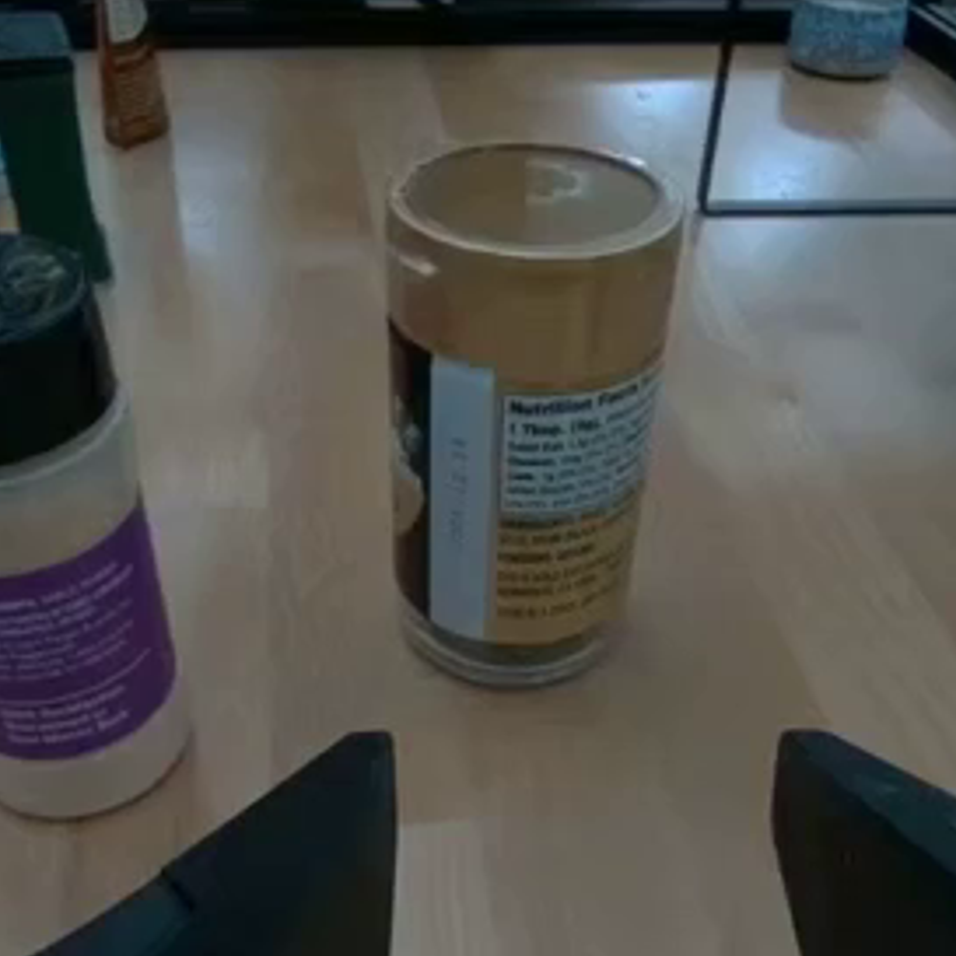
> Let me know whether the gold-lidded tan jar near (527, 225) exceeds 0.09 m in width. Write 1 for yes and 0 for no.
0
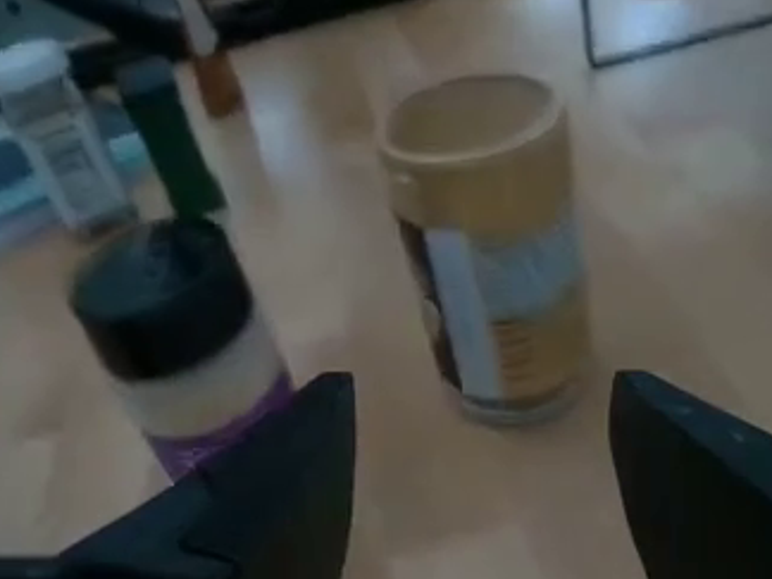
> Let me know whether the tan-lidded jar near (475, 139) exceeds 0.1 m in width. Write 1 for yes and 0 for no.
0
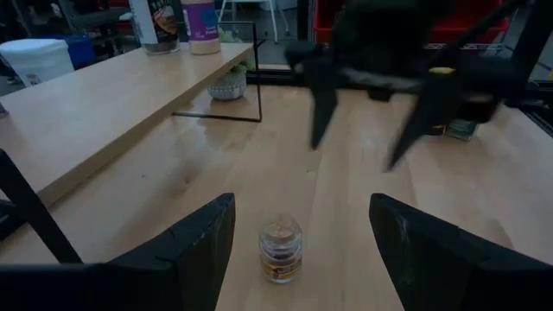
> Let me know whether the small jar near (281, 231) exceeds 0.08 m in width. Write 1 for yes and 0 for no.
0
